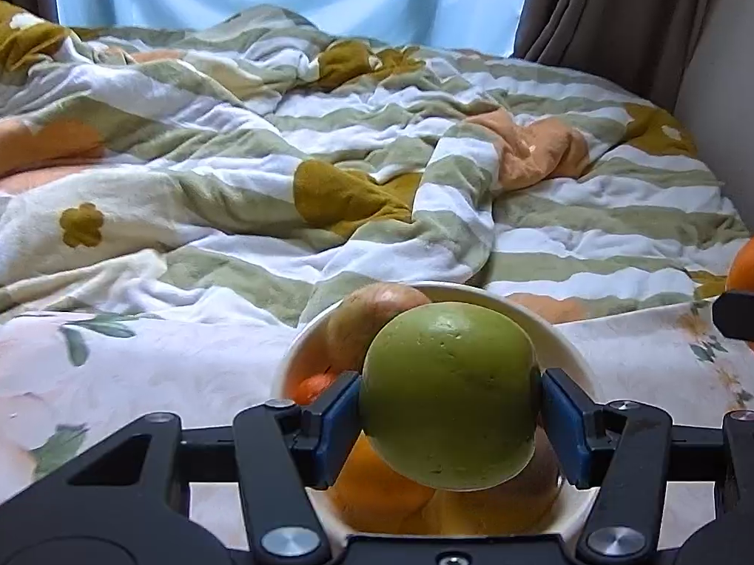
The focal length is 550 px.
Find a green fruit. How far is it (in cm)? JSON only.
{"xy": [450, 376], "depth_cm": 12.1}
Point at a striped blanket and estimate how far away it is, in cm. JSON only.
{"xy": [253, 166], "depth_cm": 70.9}
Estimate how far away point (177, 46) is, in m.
0.987
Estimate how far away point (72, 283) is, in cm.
56.1
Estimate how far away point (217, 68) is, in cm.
88.8
